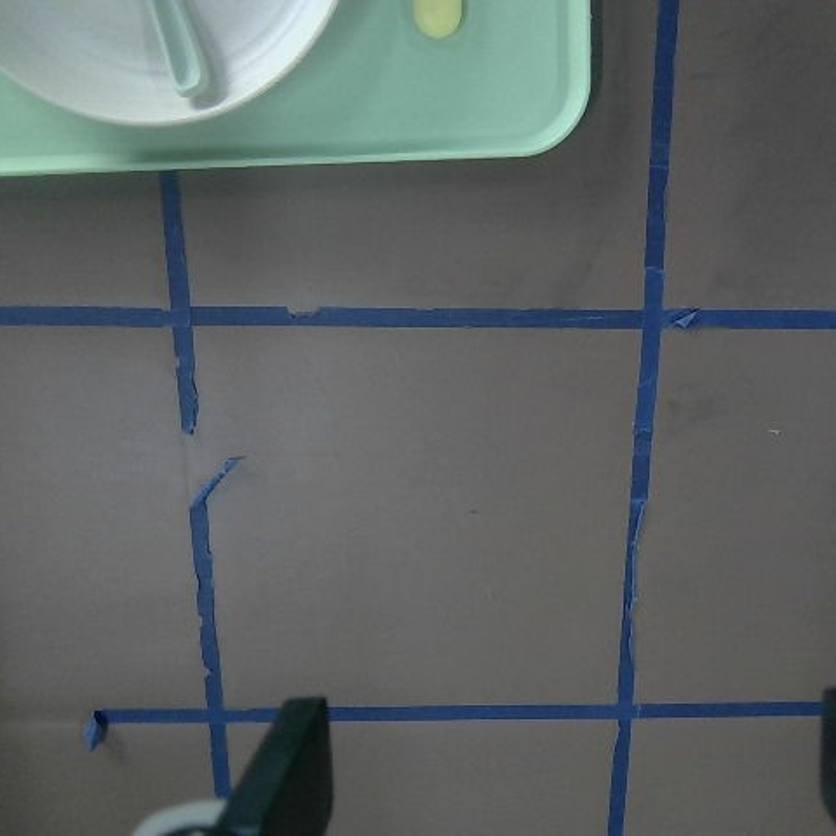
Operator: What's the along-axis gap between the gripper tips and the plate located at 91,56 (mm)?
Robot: 238 millimeters
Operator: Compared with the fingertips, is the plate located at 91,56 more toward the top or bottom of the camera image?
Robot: top
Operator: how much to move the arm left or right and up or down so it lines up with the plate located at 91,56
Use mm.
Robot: 211 millimeters to the left / 205 millimeters up
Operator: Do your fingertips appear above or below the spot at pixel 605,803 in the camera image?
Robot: above
